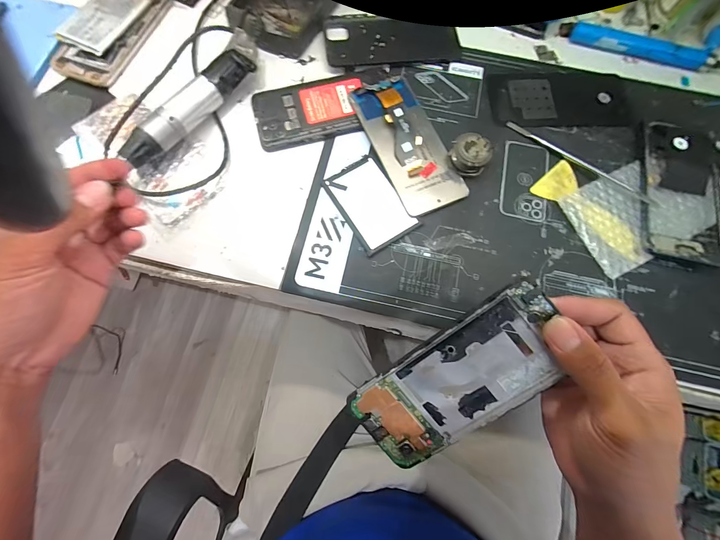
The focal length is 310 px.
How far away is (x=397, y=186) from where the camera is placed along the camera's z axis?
313 mm

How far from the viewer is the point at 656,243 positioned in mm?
293

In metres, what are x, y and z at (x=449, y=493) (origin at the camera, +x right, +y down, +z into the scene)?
(0.102, 0.254, 0.354)

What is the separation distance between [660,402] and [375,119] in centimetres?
31.7

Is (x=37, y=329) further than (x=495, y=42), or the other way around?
(x=495, y=42)

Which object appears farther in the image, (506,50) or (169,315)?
(169,315)

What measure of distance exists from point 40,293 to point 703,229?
54.7 centimetres

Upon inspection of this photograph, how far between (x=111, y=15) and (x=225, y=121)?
0.656 ft

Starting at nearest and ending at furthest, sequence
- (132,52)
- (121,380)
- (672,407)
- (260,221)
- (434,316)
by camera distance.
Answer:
(672,407), (434,316), (260,221), (132,52), (121,380)

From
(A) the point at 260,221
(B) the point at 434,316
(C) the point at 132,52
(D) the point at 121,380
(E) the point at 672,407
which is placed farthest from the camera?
(D) the point at 121,380

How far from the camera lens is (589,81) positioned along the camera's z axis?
36.0 centimetres

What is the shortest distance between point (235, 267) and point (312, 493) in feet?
0.92

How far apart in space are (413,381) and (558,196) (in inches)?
9.40

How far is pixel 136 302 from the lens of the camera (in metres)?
1.07

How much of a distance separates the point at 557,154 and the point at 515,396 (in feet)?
0.87

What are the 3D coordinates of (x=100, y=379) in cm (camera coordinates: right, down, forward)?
(-84.0, 35.5, 100.9)

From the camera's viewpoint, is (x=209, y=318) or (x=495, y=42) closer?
(x=495, y=42)

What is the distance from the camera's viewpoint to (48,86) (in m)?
0.35

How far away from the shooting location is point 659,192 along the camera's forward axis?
31.8 centimetres

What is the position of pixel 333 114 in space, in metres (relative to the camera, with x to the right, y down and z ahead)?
(-0.028, -0.167, 0.334)

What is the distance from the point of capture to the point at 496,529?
1.122 ft

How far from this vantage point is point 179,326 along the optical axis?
106.3 cm

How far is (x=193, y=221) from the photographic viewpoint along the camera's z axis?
306 millimetres
